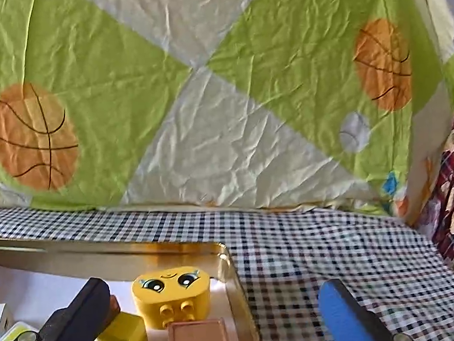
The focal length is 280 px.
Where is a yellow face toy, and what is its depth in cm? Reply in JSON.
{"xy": [172, 294], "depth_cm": 19.8}
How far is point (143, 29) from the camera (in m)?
0.297
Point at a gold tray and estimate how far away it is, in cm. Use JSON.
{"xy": [250, 328], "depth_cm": 16.1}
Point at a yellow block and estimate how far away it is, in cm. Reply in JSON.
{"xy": [123, 337], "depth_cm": 16.0}
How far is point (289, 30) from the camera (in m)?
0.321
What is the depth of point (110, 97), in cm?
32.3
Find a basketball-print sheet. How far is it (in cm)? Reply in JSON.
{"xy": [166, 52], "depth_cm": 31.4}
